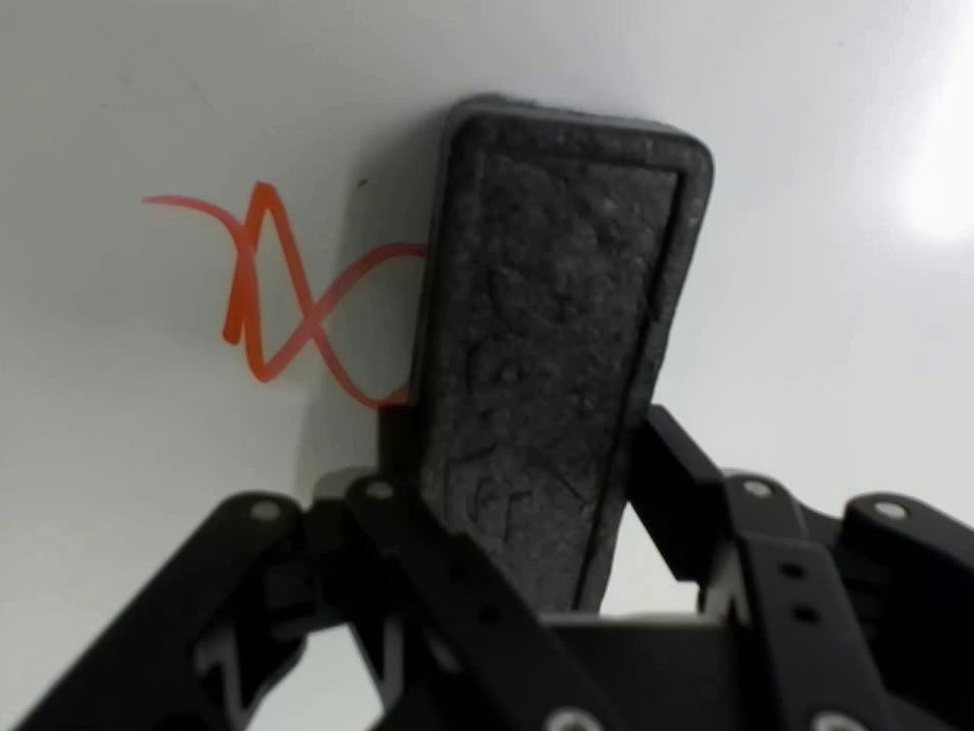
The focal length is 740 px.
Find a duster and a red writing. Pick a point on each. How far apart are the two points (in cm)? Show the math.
Duster: pixel (555, 305), depth: about 15.2 cm
Red writing: pixel (314, 321), depth: about 20.3 cm
Difference in the image plane: about 5.4 cm
Depth difference = 20.3 - 15.2 = 5.1 cm
Straight-line distance = sqrt(difference in the image plane^2 + depth difference^2) = sqrt(5.4^2 + 5.1^2) = 7.4 cm
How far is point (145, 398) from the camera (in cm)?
21.3
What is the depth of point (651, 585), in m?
0.234
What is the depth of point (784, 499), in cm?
12.2
